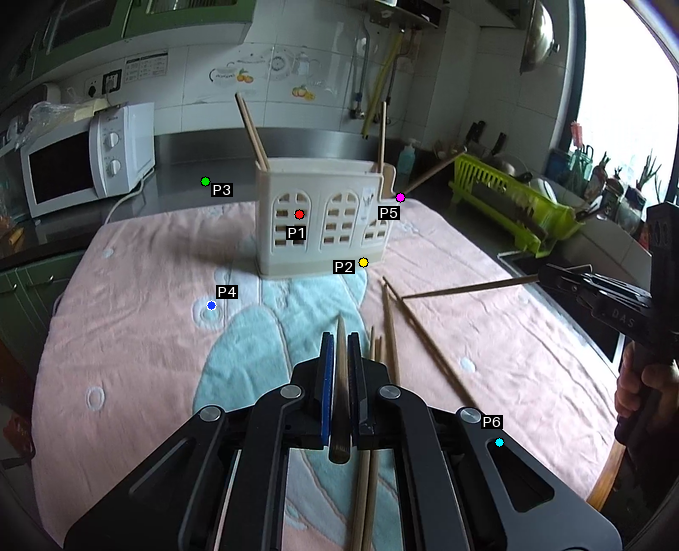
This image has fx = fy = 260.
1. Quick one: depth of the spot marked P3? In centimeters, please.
63.3
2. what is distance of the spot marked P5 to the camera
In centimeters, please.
34.9
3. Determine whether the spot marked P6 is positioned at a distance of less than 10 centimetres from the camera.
Yes
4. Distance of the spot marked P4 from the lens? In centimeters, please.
27.7
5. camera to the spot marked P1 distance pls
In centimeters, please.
29.5
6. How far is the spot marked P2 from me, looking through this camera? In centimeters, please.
38.5
